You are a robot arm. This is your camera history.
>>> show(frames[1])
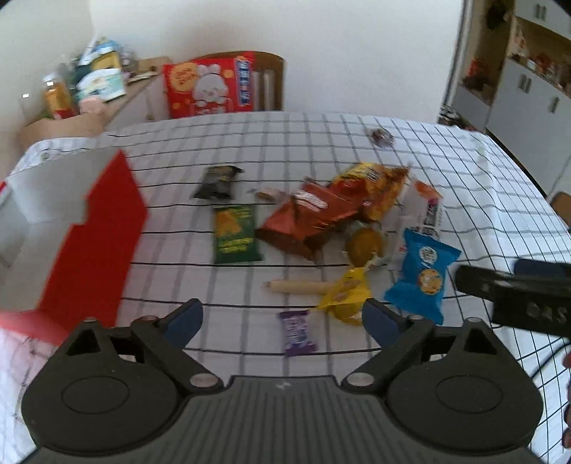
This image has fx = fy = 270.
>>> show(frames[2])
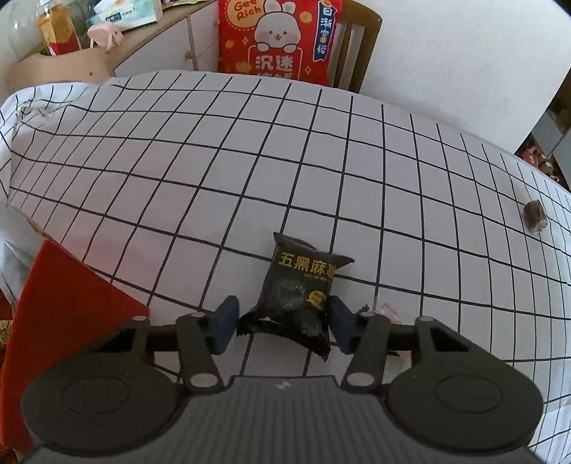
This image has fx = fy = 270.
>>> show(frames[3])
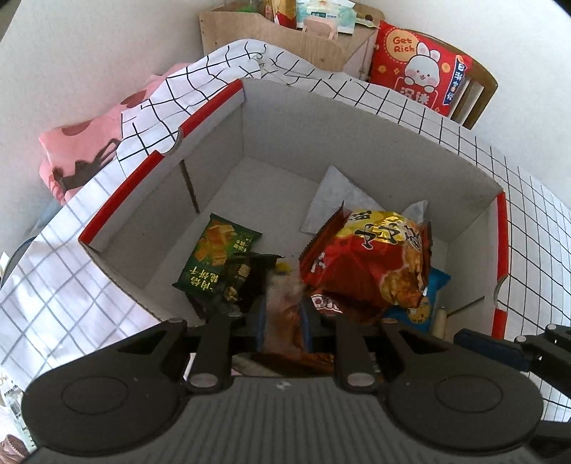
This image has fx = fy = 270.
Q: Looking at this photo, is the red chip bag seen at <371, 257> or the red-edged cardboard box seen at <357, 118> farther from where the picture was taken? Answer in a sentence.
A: In this photo, of the red chip bag seen at <371, 257> and the red-edged cardboard box seen at <357, 118>, the more distant one is the red-edged cardboard box.
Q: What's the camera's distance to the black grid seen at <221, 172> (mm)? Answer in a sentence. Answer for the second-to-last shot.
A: The black grid seen at <221, 172> lies at roughly 220 mm from the camera.
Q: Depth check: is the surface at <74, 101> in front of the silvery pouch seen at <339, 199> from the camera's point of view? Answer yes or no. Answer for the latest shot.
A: No.
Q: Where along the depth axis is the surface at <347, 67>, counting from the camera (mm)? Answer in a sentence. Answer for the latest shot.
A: The z-distance from the camera to the surface at <347, 67> is 480 mm.
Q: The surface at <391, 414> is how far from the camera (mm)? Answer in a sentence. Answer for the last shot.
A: As far as I can tell, the surface at <391, 414> is 45 mm from the camera.
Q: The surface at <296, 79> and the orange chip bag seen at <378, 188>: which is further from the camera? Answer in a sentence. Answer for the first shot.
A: Depth comparison of the surface at <296, 79> and the orange chip bag seen at <378, 188>: the farther is the surface at <296, 79>.
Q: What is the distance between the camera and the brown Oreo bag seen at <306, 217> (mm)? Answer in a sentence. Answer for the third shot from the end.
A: The distance between the lens and the brown Oreo bag seen at <306, 217> is 261 mm.
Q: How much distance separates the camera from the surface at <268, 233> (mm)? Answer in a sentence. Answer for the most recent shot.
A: Along the camera's viewing axis, the surface at <268, 233> is 268 mm out.
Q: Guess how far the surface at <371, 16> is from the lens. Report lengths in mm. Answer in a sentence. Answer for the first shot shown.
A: The distance between the lens and the surface at <371, 16> is 759 mm.
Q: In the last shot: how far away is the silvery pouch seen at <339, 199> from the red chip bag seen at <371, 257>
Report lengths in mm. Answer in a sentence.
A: In the real scene, the red chip bag seen at <371, 257> and the silvery pouch seen at <339, 199> are separated by 99 mm, point to point.
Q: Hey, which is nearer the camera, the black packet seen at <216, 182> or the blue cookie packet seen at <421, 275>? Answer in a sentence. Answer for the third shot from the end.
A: Between the blue cookie packet seen at <421, 275> and the black packet seen at <216, 182>, the nearer to the camera turns out to be the blue cookie packet.
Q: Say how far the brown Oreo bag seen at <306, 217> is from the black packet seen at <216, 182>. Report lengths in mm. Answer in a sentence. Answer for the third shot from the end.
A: The real-world distance between the brown Oreo bag seen at <306, 217> and the black packet seen at <216, 182> is approximately 136 mm.
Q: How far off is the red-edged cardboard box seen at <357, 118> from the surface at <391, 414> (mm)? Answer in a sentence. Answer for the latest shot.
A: The distance from the surface at <391, 414> to the red-edged cardboard box seen at <357, 118> is 230 mm.
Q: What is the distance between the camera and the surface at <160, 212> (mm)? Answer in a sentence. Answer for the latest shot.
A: Looking through the camera, the surface at <160, 212> is about 207 mm away.
